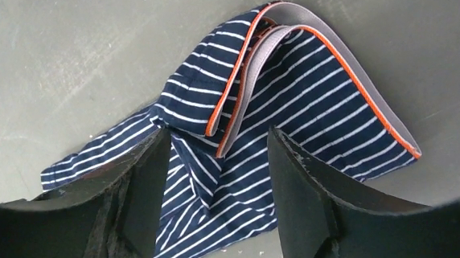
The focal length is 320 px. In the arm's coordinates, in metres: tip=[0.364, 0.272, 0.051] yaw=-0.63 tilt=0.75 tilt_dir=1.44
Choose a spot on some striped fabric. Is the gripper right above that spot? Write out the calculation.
Striped fabric: pixel (240, 85)
Spot straight below the gripper: (218, 134)
Gap right in the image ≈ 0.013 m
Gap up in the image ≈ 0.027 m
Image right, in the arm's axes = (cos(yaw), sin(yaw)) = (cos(-0.63), sin(-0.63)) = (0.808, -0.589)
Image up, in the arm's axes = (-sin(yaw), cos(yaw)) = (0.589, 0.808)
Move = gap right × image right + gap up × image up = 0.013 × (0.808, -0.589) + 0.027 × (0.589, 0.808) = (0.026, 0.014) m
Target = tip + move = (0.364, 0.272) + (0.026, 0.014) = (0.390, 0.286) m
Length of the move = √(0.026² + 0.014²) = 0.030 m
Lined up (within 0.02 m)? 0.030 ≥ 0.02, so no
